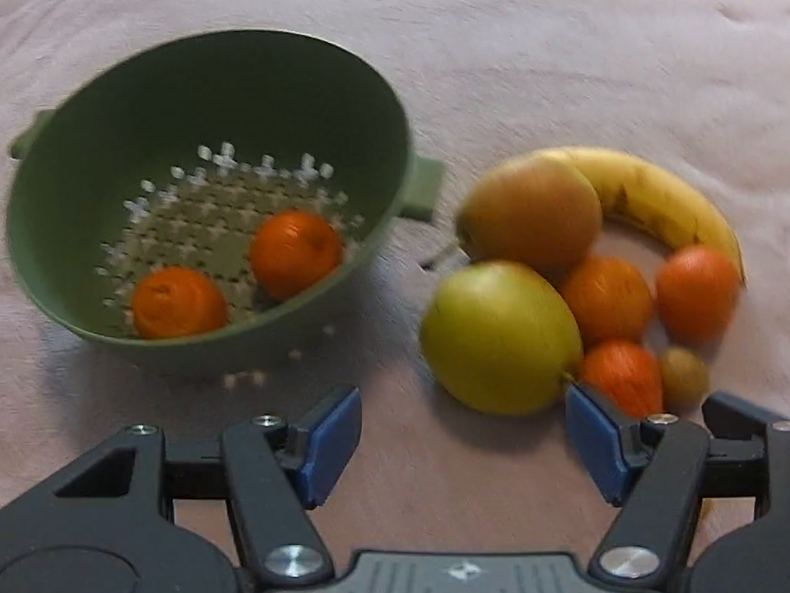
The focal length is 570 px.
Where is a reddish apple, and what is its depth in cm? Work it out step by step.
Pixel: (534, 215)
Endpoints: (468, 194), (598, 234)
Apparent size = sqrt((598 - 468)^2 + (234 - 194)^2) = 136 px
Real size: about 6.5 cm
Distance from the camera = focal length * real size / apparent size = 570 * 6.5 / 136 = 27.2 cm
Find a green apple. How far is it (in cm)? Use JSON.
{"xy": [499, 338], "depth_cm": 22.5}
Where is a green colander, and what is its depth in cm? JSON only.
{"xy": [77, 208], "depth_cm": 25.7}
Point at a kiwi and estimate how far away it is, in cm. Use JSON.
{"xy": [685, 374], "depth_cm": 24.6}
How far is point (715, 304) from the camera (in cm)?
25.6
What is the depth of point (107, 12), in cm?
47.7
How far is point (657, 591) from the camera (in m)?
0.05
